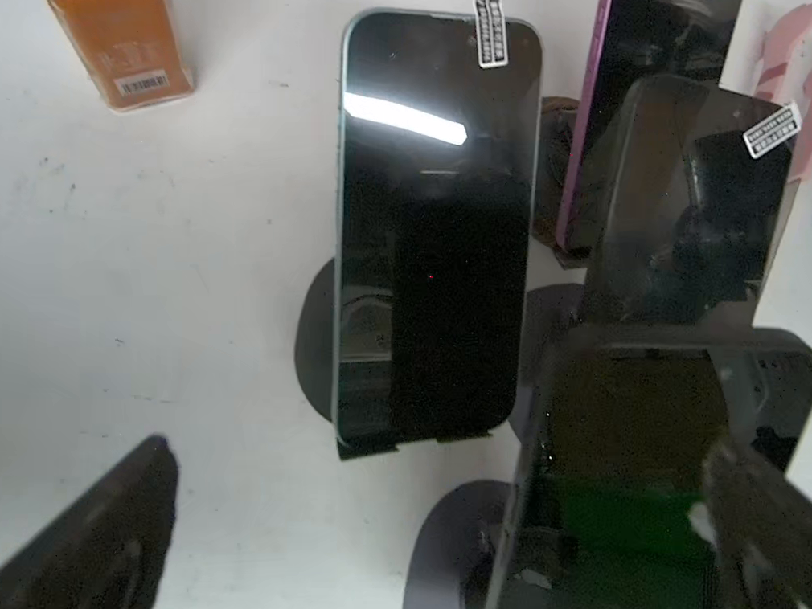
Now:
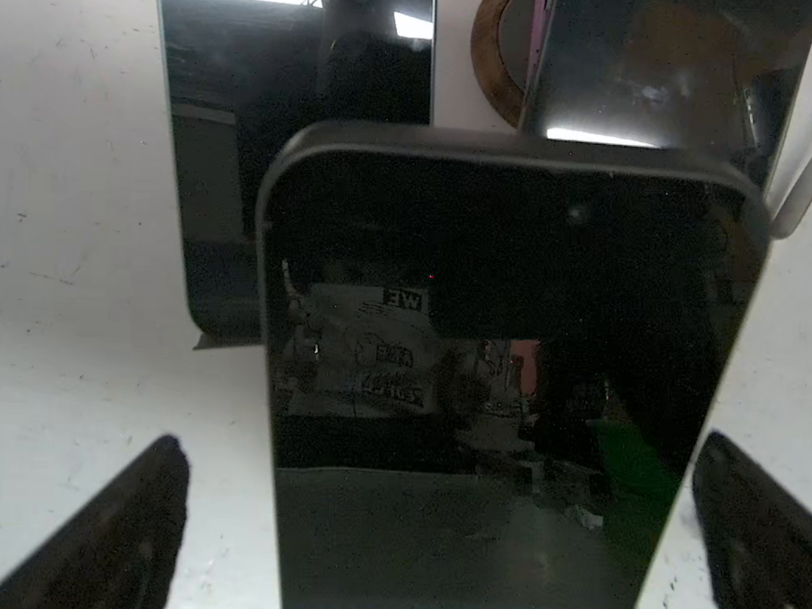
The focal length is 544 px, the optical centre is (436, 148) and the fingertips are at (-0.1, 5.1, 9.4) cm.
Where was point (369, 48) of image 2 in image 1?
[488, 214]
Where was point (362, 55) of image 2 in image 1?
[482, 220]
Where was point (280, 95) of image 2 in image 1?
[419, 249]
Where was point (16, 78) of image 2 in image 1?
[102, 209]
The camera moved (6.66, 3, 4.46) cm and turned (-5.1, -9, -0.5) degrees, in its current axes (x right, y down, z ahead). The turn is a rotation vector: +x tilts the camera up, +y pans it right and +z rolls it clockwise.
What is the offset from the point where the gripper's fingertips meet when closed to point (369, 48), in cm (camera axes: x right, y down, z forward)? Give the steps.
Match in image 1: (488, 214)
Lens distortion: small
With the camera's turn undone = (488, 214) rotated by (5.1, 9, 0.5) degrees = (575, 167)
Shift in x = 575 - 369 = 206 px
Pixels from centre = 575 - 436 = 139 px
Depth = (focal length · move right - pixels from centre · move ahead) / shift = (544 · 6.66 - 139 · 4.46) / 206 = (3623.04 - 619.94) / 206 = 3003.1 / 206 = 14.6 cm
Right of the camera ≈ -1.8 cm
Down from the camera ≈ -2.5 cm
From the fingertips = (right, down, depth) - fingertips = (-1.8, -2.5, 14.6) - (-0.1, 5.1, 9.4) = (-1.7, -7.6, 5.2) cm
Between the fingers? no
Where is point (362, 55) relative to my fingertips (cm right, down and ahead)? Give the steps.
Match in image 1: (482, 220)
Lens distortion: small
With the camera's turn undone = (482, 220) rotated by (5.1, 9, 0.5) degrees = (569, 173)
Shift in x = 569 - 362 = 207 px
Pixels from centre = 569 - 436 = 133 px
Depth = (focal length · move right - pixels from centre · move ahead) / shift = (544 · 6.66 - 133 · 4.46) / 207 = (3623.04 - 593.18) / 207 = 3029.86 / 207 = 14.6 cm
Right of the camera ≈ -2.0 cm
Down from the camera ≈ -2.3 cm
From the fingertips = (right, down, depth) - fingertips = (-2.0, -2.3, 14.6) - (-0.1, 5.1, 9.4) = (-1.9, -7.4, 5.2) cm
Between the fingers? no
